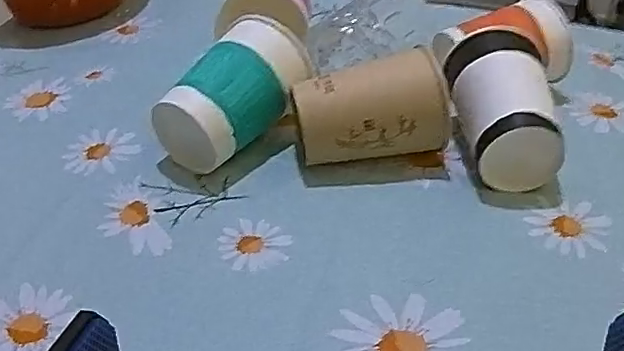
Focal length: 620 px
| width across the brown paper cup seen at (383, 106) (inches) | 2 |
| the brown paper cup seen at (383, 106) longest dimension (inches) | 4 |
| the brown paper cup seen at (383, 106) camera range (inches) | 14 |
